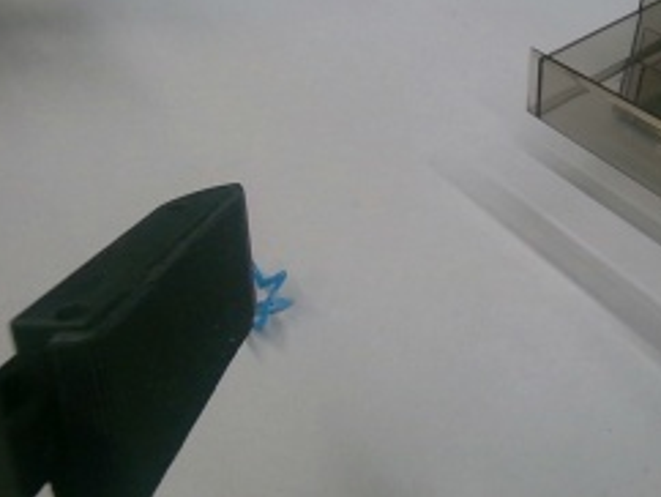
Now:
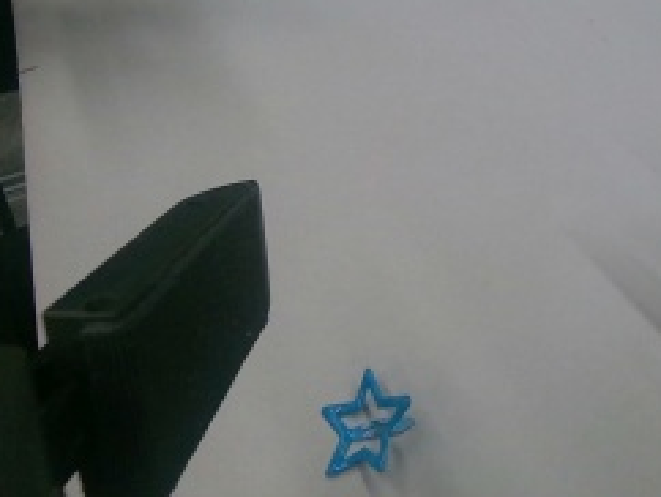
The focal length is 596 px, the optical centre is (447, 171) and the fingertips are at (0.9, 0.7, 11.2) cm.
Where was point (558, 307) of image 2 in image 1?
[418, 213]
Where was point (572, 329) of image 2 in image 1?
[429, 227]
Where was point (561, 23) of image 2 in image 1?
[429, 15]
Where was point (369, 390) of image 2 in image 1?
[254, 282]
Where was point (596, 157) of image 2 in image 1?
[453, 108]
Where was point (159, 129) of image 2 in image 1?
[56, 113]
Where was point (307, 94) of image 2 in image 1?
[202, 80]
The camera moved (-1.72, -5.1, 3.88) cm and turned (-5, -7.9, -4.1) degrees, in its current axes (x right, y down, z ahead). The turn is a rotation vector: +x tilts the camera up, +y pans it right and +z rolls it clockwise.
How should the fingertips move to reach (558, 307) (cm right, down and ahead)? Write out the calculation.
Same point in image 1: (418, 213)
Lens distortion: small
Corrected for the turn = (418, 213) rotated by (5, 7.9, 4.1) degrees = (499, 162)
Shift in y = 162 − 307 = -145 px
Pixels from centre = 162 − 171 = -9 px
Depth = (focal length × move down − pixels from centre × move ahead) / shift = (596 × (-5.1) − (-9) × 3.88) / (-145) = (-3039.6 − (-34.92)) / (-145) = -3004.68 / (-145) = 20.7 cm
Right of the camera = (x − centre x) × depth / focal length = (558 − 447) × 20.7 / 596 = 3.9 cm
Down from the camera = (y − centre y) × depth / focal length = (307 − 171) × 20.7 / 596 = 4.7 cm
Offset = (right, down, depth) − fingertips = (3.9, 4.7, 20.7) − (0.9, 0.7, 11.2) = (3.0, 4.0, 9.5) cm
Between the fingers? no
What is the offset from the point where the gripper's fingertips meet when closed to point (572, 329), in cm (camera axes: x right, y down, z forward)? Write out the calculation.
Same point in image 1: (429, 227)
Lens distortion: small
Corrected for the turn = (429, 227) rotated by (5, 7.9, 4.1) degrees = (509, 176)
Shift in y = 176 − 329 = -153 px
Pixels from centre = 176 − 171 = 5 px
Depth = (focal length × move down − pixels from centre × move ahead) / shift = (596 × (-5.1) − 5 × 3.88) / (-153) = (-3039.6 − 19.4) / (-153) = -3059 / (-153) = 20.0 cm
Right of the camera = (x − centre x) × depth / focal length = (572 − 447) × 20.0 / 596 = 4.2 cm
Down from the camera = (y − centre y) × depth / focal length = (329 − 171) × 20.0 / 596 = 5.3 cm
Offset = (right, down, depth) − fingertips = (4.2, 5.3, 20.0) − (0.9, 0.7, 11.2) = (3.3, 4.6, 8.8) cm
Between the fingers? no
